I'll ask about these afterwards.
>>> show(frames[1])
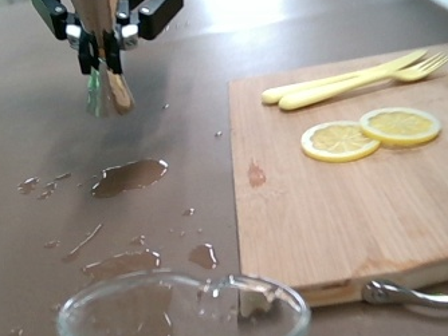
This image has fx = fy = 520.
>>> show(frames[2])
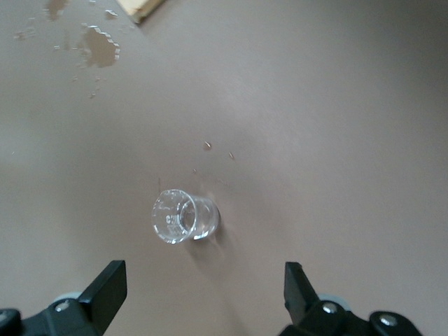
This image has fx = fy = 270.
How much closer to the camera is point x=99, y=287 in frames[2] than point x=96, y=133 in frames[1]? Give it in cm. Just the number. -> 41.3
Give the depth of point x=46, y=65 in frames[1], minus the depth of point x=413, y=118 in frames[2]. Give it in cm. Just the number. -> 58.0
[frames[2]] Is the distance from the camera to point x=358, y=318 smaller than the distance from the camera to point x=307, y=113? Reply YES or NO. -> YES
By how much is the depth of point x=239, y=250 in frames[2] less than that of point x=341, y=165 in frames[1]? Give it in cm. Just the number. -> 7.2
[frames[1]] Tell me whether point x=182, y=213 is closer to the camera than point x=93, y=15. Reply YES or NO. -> NO
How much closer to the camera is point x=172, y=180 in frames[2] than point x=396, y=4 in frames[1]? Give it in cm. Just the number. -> 43.7
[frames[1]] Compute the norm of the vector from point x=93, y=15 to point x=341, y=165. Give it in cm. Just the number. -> 18.7
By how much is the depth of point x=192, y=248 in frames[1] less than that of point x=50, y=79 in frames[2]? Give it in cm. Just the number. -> 11.3
